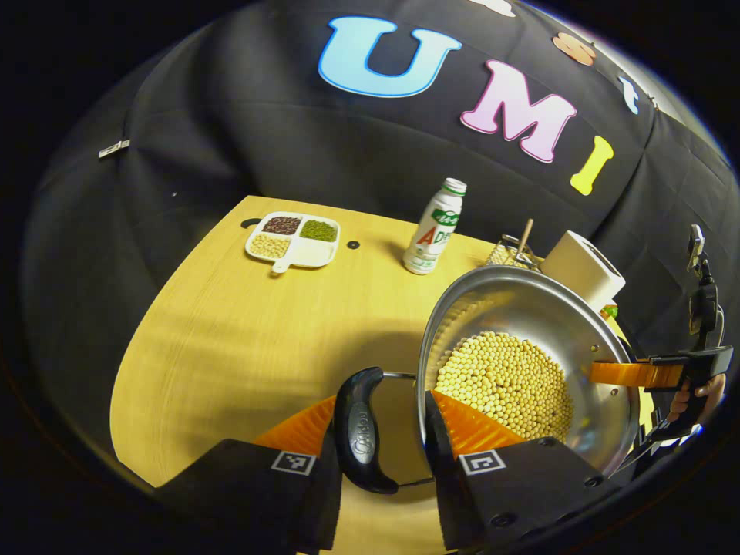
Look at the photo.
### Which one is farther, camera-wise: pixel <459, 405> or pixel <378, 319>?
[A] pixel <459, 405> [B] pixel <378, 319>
B

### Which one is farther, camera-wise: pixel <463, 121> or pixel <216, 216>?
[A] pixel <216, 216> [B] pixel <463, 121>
A

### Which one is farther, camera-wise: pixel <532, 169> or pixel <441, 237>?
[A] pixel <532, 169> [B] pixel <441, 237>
A

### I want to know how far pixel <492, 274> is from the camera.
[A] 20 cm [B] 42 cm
A

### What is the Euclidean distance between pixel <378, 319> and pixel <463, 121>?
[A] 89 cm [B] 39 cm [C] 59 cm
C

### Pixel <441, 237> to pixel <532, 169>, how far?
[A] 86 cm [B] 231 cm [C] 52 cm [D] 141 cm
C

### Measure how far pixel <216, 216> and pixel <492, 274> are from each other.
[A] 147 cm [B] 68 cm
B

